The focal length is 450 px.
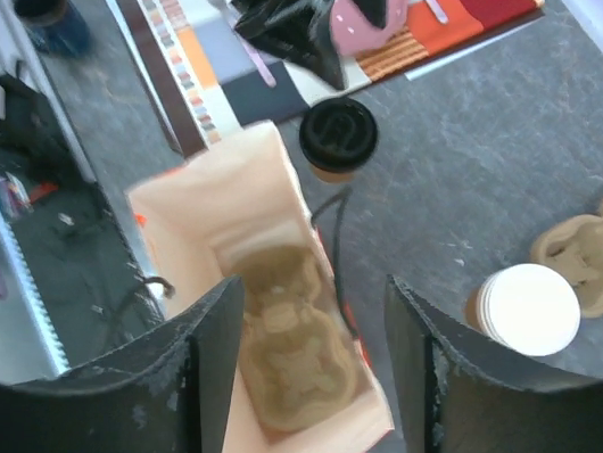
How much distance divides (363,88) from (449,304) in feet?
1.00

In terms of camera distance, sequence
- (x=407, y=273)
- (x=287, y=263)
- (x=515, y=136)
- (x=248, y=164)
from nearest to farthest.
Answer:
(x=248, y=164), (x=287, y=263), (x=407, y=273), (x=515, y=136)

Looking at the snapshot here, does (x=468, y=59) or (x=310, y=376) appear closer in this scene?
(x=310, y=376)

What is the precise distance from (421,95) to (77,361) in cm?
54.7

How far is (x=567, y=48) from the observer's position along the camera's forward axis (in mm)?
616

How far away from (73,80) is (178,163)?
19.2 cm

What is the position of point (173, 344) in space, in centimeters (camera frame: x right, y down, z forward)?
(-2.5, 2.3, 9.0)

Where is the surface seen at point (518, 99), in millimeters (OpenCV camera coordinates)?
(300, -175, 599)

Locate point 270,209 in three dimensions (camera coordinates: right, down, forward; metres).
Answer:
(-0.031, -0.017, 0.449)

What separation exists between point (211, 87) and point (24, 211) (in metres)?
0.28

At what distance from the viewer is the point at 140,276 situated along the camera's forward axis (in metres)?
0.55

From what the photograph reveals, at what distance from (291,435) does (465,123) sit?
44.3cm

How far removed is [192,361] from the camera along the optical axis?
0.09 metres

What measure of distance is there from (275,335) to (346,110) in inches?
9.89

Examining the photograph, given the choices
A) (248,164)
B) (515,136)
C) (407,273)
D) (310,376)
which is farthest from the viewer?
(515,136)

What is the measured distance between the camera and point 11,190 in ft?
1.89

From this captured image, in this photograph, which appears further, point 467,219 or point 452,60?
point 452,60

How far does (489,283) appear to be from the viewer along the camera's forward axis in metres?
0.44

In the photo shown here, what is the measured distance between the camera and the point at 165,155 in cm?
58.5

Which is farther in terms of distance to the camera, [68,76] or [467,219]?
[68,76]

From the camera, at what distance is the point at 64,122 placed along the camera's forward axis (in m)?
0.59

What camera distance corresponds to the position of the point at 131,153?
1.922ft

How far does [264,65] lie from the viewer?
0.61m
